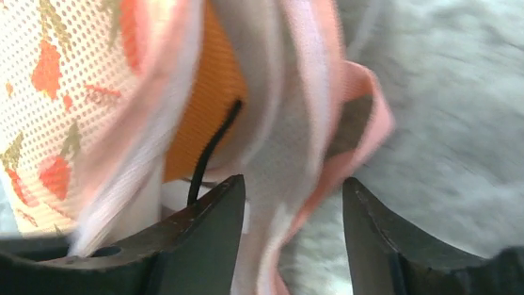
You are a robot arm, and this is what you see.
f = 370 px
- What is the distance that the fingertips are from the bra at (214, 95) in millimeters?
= 46
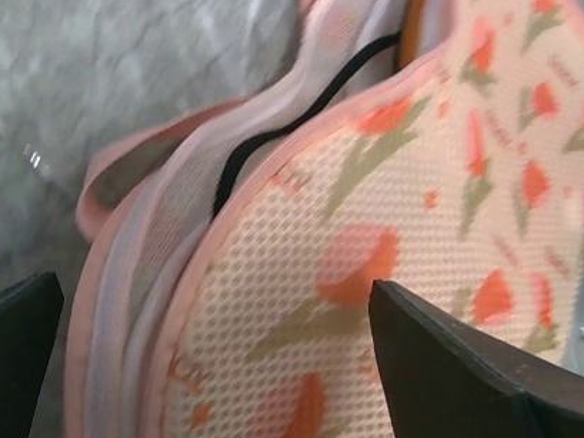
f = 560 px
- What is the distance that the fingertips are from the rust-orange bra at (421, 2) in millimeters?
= 133
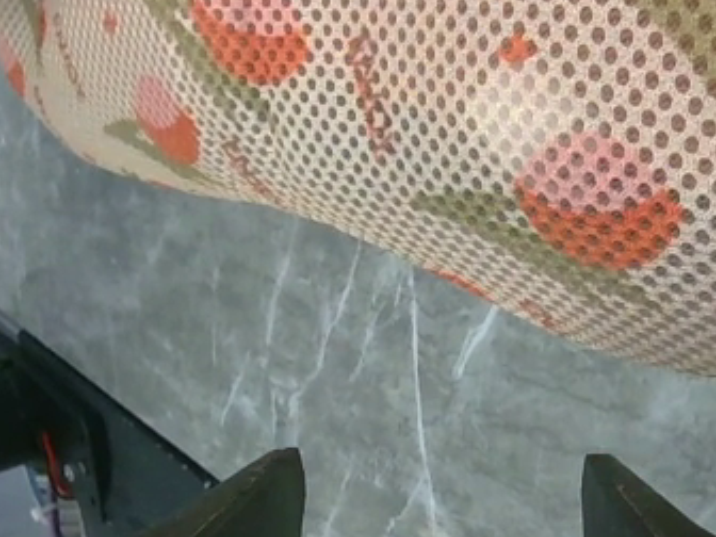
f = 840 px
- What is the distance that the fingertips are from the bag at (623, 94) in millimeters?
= 70
